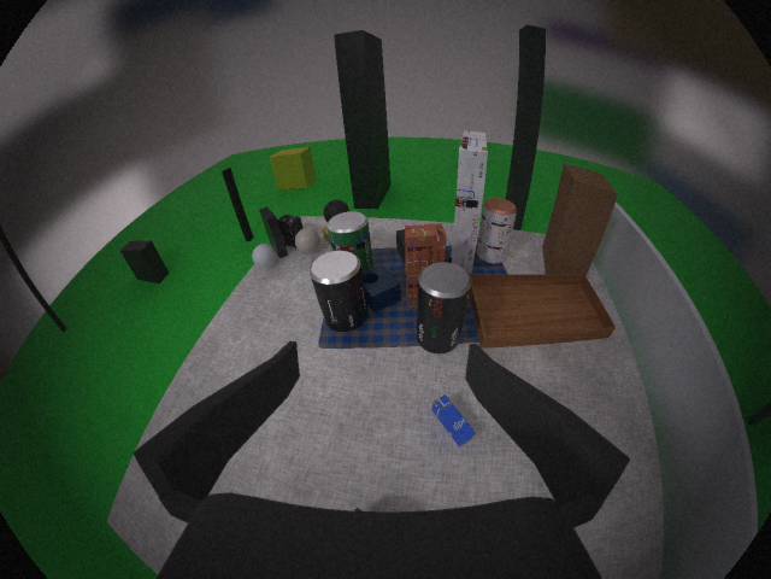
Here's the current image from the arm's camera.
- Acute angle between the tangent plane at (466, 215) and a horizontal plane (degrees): 90
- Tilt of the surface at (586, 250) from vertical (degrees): 0
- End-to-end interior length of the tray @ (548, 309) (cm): 24.9
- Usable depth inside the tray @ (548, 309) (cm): 2.5
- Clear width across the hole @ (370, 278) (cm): 2.7
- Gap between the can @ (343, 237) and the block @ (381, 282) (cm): 2.7
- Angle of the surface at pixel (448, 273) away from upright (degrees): 90
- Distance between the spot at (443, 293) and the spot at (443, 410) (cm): 13.8
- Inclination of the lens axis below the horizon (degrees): 43
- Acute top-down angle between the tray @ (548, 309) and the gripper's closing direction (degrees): 3
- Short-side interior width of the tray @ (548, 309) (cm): 13.4
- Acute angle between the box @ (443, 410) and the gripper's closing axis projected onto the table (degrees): 61
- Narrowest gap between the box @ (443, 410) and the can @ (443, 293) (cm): 7.5
